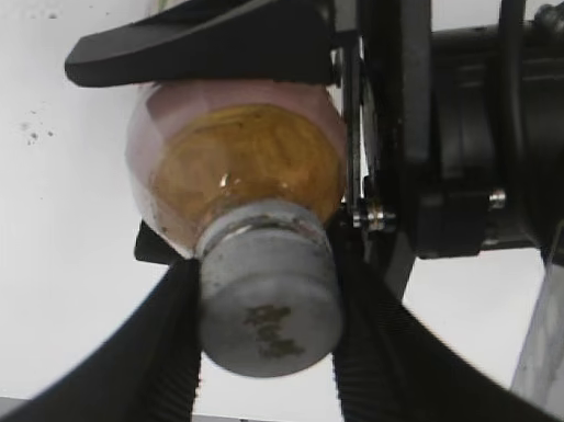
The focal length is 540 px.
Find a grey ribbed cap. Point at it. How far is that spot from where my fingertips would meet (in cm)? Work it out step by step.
Where the fingertips would meet: at (270, 304), depth ≈ 12.1 cm
Grey ribbed cap: at (269, 300), depth ≈ 10.2 cm
Ahead = object depth - fingertip depth = 10.2 - 12.1 = -1.9 cm
Right of the fingertips ≈ 0.0 cm
Down from the fingertips ≈ -0.5 cm
Distance = sqrt(ahead^2 + right^2 + down^2) = sqrt((-1.9)^2 + 0.0^2 + (-0.5)^2) = 2.0 cm
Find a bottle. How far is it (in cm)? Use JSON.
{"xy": [246, 162], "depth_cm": 12.4}
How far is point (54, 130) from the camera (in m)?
0.318
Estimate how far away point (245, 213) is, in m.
0.114
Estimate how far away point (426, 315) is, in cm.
46.2
